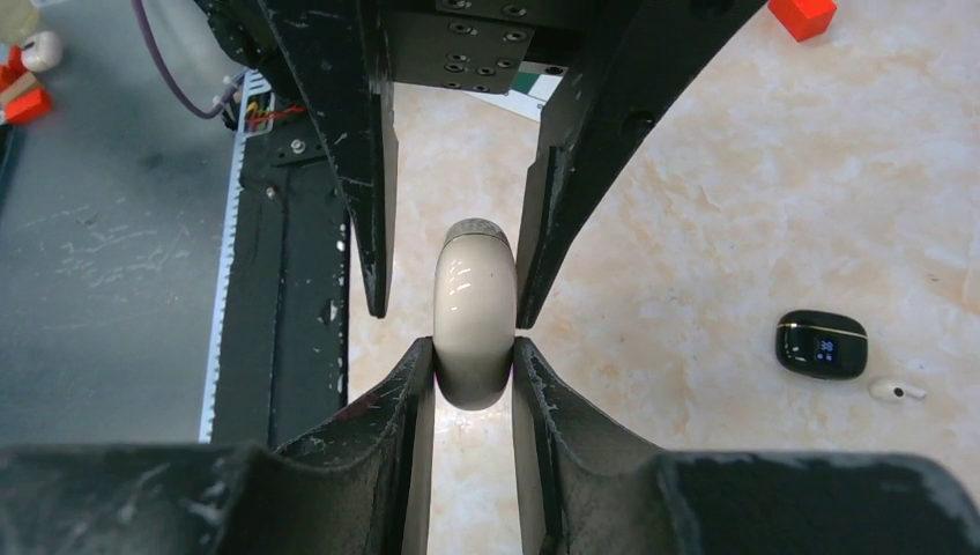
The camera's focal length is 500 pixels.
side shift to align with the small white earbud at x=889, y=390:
0.26 m to the right
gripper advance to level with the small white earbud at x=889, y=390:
0.07 m
